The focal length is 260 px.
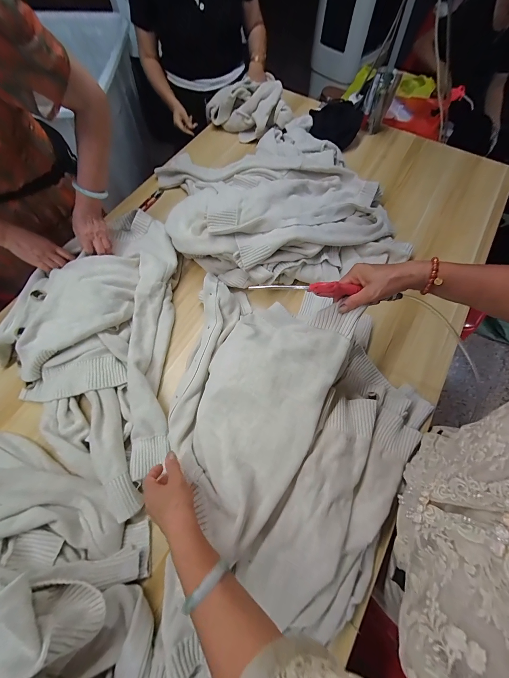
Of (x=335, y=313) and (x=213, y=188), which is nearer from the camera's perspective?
(x=335, y=313)

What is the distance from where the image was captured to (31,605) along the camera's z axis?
13.37 inches

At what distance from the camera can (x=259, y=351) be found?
471mm

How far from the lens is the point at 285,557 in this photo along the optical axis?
40.7 cm

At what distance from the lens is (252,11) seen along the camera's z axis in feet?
3.16

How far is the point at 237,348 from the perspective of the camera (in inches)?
19.47

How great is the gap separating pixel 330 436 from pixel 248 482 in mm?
158

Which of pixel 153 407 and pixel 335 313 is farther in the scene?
pixel 153 407

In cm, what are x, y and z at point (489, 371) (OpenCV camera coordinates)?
(118.3, 16.2, 132.3)

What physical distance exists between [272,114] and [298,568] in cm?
118.3

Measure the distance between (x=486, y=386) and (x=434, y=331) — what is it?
95.2 centimetres

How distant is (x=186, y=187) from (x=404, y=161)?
749mm

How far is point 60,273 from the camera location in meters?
0.56

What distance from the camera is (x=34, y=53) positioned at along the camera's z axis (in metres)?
0.41

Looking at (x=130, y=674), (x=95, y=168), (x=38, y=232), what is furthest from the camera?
(x=38, y=232)

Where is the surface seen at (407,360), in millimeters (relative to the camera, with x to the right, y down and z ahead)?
(391, 55, 671)

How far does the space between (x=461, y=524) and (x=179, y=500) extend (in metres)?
0.32

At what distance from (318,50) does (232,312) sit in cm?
198.3

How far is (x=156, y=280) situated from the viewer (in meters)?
0.62

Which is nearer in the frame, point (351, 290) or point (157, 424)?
point (351, 290)

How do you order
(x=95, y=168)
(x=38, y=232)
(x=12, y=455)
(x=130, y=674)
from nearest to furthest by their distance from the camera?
(x=130, y=674) < (x=12, y=455) < (x=95, y=168) < (x=38, y=232)

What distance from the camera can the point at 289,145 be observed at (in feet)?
2.45

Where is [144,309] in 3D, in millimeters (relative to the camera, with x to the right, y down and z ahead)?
(-261, -69, 621)
